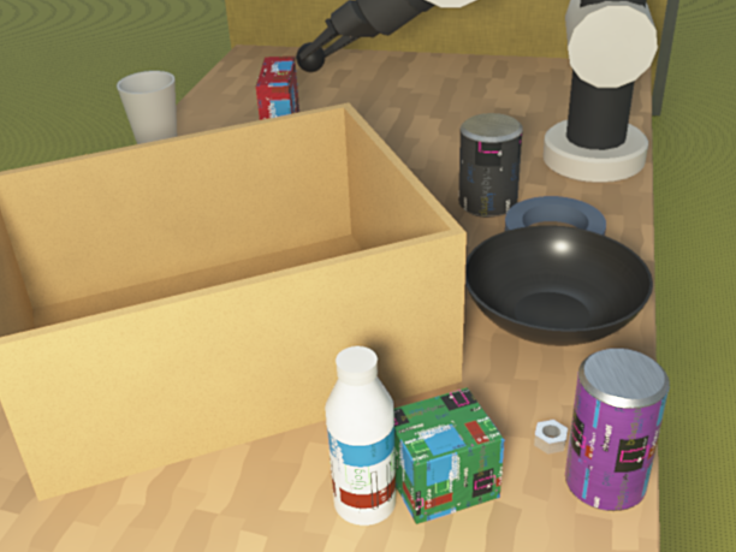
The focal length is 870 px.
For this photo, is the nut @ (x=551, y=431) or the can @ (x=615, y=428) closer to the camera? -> It looks like the can is nearer.
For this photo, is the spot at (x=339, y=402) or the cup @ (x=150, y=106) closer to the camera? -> It looks like the spot at (x=339, y=402) is nearer.
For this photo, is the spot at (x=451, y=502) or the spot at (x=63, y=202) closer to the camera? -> It looks like the spot at (x=451, y=502) is nearer.
